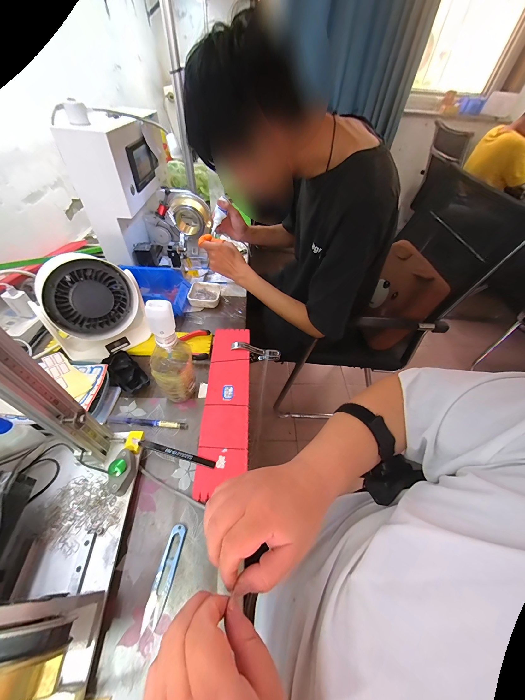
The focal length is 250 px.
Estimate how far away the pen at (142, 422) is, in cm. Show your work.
Edge pixels: (108, 418), (187, 427)
Actual span across the line of sight ≈ 14.5 cm
Span in the image = sqrt((187 - 108)^2 + (427 - 418)^2) = 80 px
Distance = focal length * actual span / span in the image = 250 * 14.5 / 80 = 45.3 cm
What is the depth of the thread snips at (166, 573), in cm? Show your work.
Edge pixels: (178, 523), (142, 635)
Actual span across the line of sight ≈ 15.5 cm
Span in the image = sqrt((178 - 142)^2 + (635 - 523)^2) = 118 px
Distance = focal length * actual span / span in the image = 250 * 15.5 / 118 = 32.8 cm
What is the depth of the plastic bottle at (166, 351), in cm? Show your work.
Edge pixels: (162, 299), (177, 403)
Actual span across the line of sight ≈ 17.5 cm
Span in the image = sqrt((177 - 162)^2 + (403 - 299)^2) = 105 px
Distance = focal length * actual span / span in the image = 250 * 17.5 / 105 = 41.7 cm
